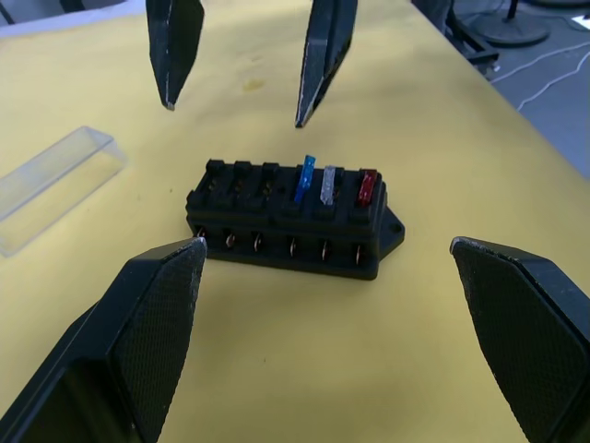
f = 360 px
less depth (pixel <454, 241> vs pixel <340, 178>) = Pixel <454, 241>
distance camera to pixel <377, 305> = 5.7 in
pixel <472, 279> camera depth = 3.6 in
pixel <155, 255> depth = 3.1 in
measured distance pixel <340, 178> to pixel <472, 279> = 3.0 in
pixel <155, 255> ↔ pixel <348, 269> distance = 3.6 in
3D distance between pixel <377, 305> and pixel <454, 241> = 2.0 in
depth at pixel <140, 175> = 8.8 in
